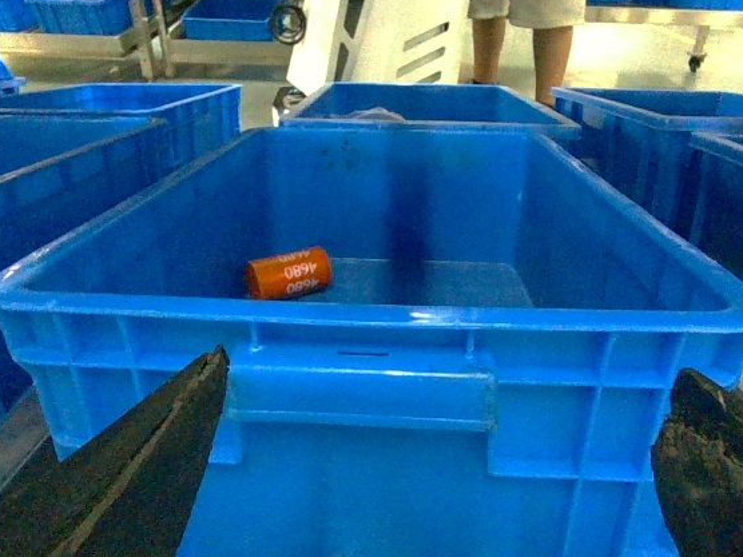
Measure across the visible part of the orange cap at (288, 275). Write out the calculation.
Actual size ≈ 8.8 cm
Opposite edges: (246, 284), (331, 266)
Size in pixels = √((331 - 246)² + (284 - 266)²) = 87 px
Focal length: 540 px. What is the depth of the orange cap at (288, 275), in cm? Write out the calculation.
Depth = focal length · actual size / size in pixels = 540 · 8.8 / 87 = 54.6 cm
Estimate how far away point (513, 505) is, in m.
0.245
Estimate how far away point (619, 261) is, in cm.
33.6
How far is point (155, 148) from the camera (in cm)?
62.7
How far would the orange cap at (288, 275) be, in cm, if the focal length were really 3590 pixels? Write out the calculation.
Depth = focal length · actual size / size in pixels = 3590 · 8.8 / 87 = 363.1 cm
